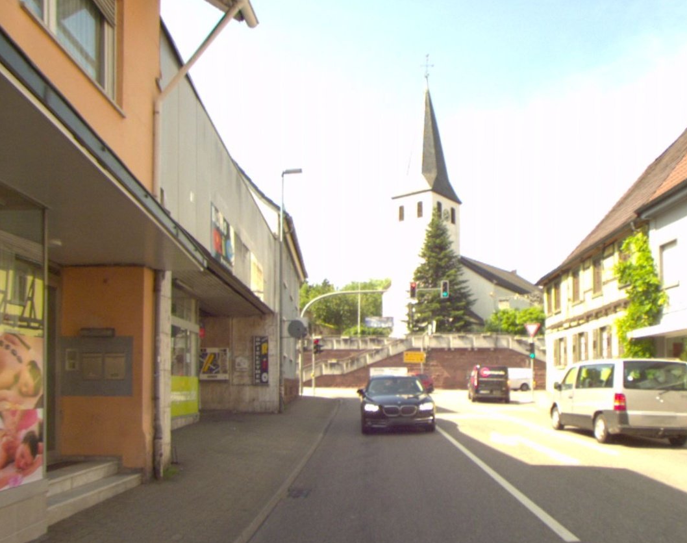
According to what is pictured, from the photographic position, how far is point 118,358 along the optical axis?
698cm

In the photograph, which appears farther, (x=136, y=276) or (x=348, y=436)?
(x=348, y=436)

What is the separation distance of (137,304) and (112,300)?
0.33 metres

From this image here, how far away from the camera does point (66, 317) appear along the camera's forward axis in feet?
23.4

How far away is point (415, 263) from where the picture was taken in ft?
234

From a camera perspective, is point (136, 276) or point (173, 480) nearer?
point (136, 276)

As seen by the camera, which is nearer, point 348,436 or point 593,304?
point 348,436

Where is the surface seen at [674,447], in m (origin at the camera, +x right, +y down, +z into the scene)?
(6.65, 3.48, 10.97)

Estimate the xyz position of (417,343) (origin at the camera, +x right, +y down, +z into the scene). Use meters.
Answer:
(7.23, 6.90, 55.69)

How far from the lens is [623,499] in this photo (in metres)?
6.88

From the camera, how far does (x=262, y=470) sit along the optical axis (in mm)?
9295

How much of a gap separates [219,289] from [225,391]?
568cm

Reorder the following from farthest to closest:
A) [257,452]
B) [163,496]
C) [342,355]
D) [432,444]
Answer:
[342,355] > [432,444] > [257,452] > [163,496]

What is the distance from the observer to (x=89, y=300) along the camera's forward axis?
7.15m

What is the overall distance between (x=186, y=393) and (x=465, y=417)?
33.4ft

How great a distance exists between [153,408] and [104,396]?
638 mm

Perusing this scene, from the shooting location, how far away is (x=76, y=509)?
5.91m

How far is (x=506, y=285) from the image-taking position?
70009 mm

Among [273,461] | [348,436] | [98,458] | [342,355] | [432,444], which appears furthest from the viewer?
[342,355]

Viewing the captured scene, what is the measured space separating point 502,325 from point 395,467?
59.2 m

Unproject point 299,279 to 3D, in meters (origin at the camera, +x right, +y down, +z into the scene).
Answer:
(-2.14, 0.54, 31.01)

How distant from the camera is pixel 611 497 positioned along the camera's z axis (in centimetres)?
701

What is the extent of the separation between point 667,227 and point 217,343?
1453 cm
